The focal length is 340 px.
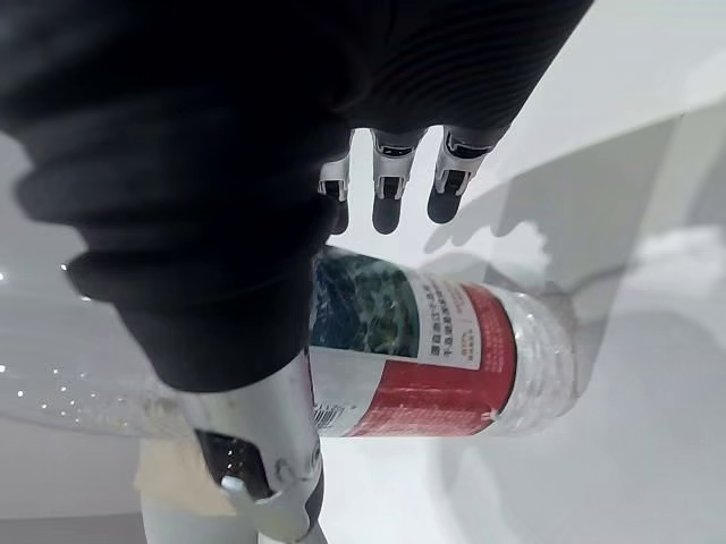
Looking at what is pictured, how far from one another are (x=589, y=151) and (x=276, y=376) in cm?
14.2

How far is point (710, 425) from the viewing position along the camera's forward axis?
85 millimetres

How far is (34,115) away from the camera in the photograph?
3.9 cm

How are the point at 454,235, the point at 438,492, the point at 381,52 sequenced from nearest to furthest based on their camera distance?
the point at 381,52 → the point at 438,492 → the point at 454,235

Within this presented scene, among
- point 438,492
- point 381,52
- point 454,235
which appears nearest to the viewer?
point 381,52

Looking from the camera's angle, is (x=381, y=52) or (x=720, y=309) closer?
(x=381, y=52)

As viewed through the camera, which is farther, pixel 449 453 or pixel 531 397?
pixel 449 453

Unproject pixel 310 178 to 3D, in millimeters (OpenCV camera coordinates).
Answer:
(-6, -15, 51)

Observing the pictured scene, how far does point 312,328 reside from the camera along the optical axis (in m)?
0.090

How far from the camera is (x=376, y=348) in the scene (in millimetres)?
96

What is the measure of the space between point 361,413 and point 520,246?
0.104 m

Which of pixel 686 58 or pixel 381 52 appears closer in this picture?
pixel 381 52

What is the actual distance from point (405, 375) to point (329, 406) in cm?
2.3

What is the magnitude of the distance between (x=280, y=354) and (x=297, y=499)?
3.7cm

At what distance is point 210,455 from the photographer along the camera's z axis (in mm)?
62

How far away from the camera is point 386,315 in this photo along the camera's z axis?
0.099 m

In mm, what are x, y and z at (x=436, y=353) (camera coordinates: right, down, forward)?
(25, 21, 101)

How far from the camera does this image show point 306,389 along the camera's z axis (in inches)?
2.54

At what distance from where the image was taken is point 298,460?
2.65 inches

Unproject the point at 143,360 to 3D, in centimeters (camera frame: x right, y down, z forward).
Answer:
(-4.6, 1.7, 7.6)

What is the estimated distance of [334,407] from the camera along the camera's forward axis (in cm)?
9.3

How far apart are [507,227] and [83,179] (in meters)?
0.159

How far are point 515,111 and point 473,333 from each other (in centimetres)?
6.1
